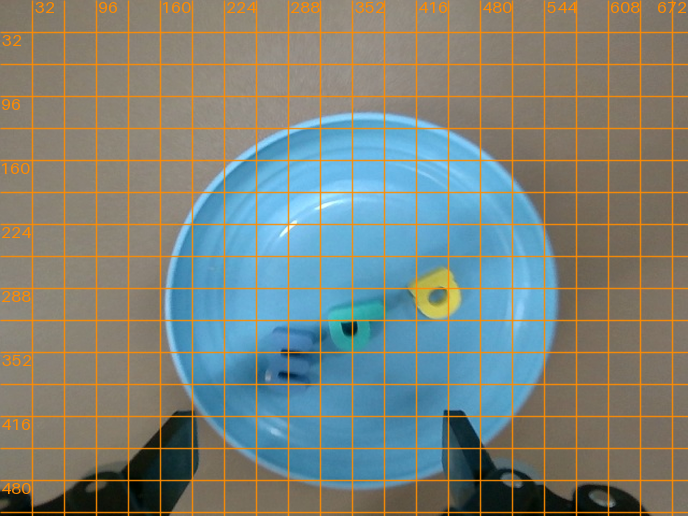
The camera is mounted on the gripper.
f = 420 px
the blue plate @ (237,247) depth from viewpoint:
219mm
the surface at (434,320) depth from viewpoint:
233mm
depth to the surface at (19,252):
221mm
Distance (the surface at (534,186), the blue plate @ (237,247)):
165mm
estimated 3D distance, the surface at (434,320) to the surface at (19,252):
228mm
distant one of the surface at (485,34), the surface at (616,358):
the surface at (616,358)
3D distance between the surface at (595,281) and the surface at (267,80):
214mm
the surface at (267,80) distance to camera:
212mm
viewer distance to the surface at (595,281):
241mm
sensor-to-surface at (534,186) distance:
229mm
